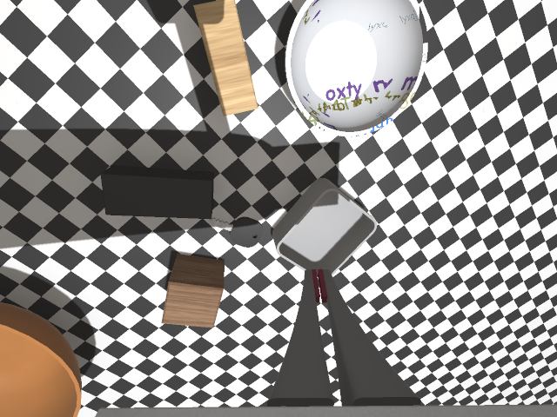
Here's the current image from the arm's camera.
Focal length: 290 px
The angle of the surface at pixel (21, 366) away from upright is 89°.
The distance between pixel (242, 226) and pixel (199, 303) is 7 cm.
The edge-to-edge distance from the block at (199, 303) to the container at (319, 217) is 5 cm.
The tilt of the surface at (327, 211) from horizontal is 0°.
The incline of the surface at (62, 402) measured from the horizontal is 57°.
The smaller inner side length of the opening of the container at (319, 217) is 6 cm.
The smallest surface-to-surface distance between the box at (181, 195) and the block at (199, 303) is 4 cm.
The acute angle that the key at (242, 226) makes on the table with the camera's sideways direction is 26°.
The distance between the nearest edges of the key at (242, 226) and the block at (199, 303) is 2 cm.
